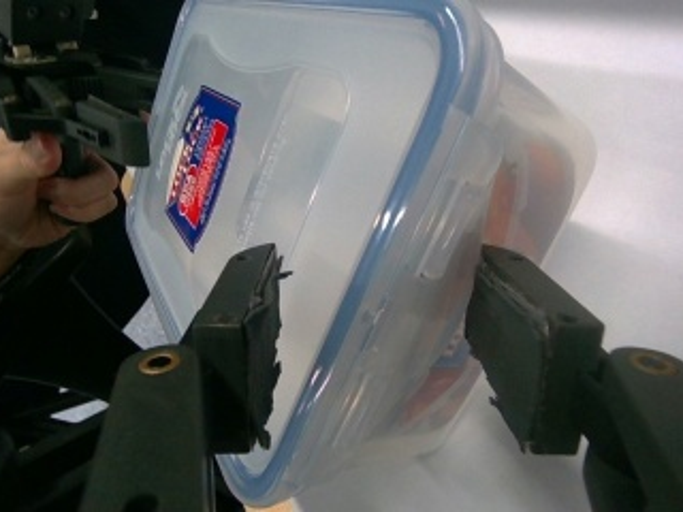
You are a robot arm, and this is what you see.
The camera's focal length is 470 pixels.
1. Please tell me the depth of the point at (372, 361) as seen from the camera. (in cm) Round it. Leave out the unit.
9
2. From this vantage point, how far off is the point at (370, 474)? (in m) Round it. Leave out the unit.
0.16
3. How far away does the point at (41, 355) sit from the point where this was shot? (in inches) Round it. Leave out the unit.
17
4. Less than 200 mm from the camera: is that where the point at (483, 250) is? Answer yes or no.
yes
